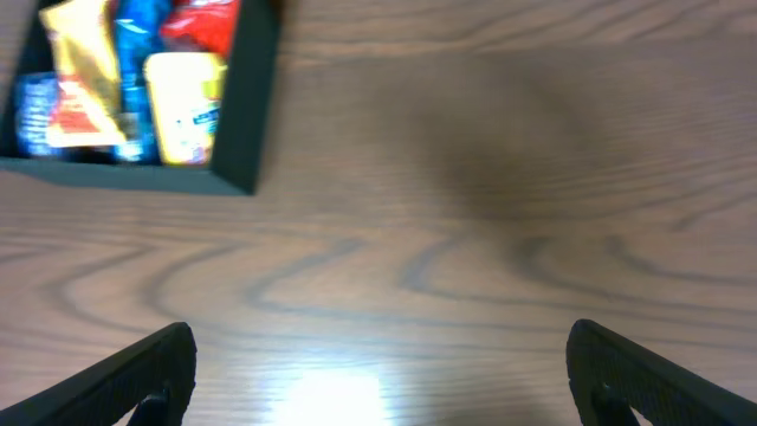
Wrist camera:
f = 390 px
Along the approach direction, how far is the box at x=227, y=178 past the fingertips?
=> 21.6 centimeters.
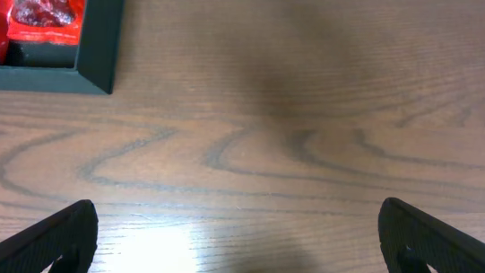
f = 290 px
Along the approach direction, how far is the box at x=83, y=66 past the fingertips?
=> 19.1 centimeters.
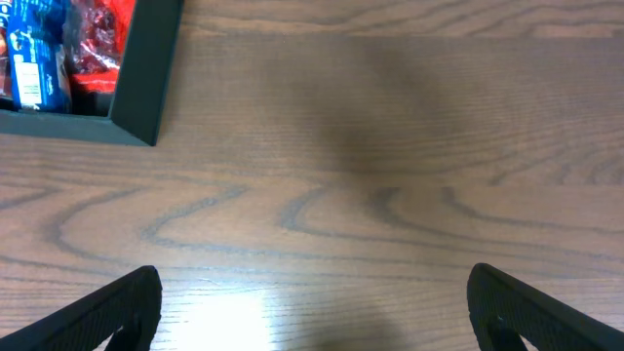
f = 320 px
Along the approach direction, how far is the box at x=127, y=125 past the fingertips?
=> 19.9 centimeters.
